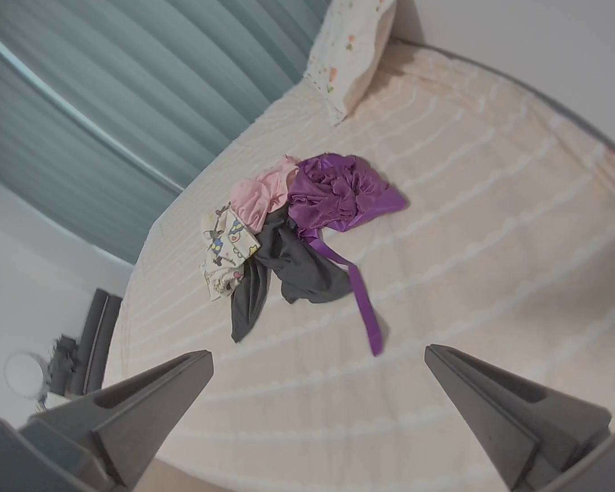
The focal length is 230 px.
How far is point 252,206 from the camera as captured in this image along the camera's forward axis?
0.463 m

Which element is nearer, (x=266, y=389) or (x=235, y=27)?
(x=266, y=389)

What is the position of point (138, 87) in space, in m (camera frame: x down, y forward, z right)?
(-1.044, 1.147, -1.140)

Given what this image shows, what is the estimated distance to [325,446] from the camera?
245mm

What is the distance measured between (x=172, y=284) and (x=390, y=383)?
33.16 inches

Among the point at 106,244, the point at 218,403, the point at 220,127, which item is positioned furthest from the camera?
the point at 106,244

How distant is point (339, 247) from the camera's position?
390 millimetres

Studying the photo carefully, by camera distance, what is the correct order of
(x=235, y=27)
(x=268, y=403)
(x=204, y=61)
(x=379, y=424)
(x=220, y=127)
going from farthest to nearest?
(x=220, y=127), (x=204, y=61), (x=235, y=27), (x=268, y=403), (x=379, y=424)

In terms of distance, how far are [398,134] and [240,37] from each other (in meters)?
1.312

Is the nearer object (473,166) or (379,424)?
(379,424)

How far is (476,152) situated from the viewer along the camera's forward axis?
0.295 meters

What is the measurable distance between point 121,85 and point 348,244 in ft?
6.083

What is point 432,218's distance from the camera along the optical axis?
30.5 cm

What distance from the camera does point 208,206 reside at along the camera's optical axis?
95.0 cm

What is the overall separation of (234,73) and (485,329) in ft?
5.509

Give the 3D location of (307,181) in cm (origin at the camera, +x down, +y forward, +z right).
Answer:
(-11.2, 39.8, 0.1)

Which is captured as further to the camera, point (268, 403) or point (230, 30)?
point (230, 30)

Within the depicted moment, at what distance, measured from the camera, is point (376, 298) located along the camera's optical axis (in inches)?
11.97

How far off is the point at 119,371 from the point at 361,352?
1233 mm

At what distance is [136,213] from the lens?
78.21 inches

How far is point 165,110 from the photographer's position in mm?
1313

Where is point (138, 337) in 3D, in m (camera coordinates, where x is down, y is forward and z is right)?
(0.401, 0.841, -0.732)

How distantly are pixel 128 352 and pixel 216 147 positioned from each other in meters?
1.446
